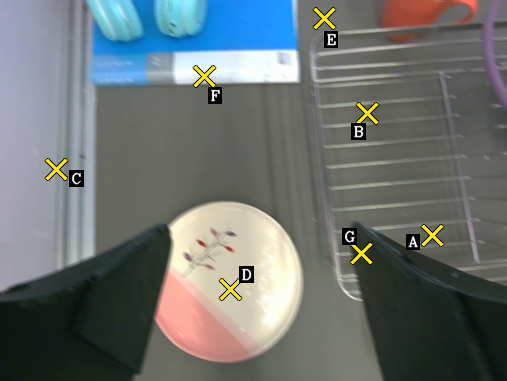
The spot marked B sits forty-seven centimetres from the camera.
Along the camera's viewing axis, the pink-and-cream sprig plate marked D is forty-two centimetres out.
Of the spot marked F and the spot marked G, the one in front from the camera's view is the spot marked G.
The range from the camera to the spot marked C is forty-nine centimetres.
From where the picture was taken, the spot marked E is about forty-nine centimetres away.
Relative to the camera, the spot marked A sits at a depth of forty-four centimetres.
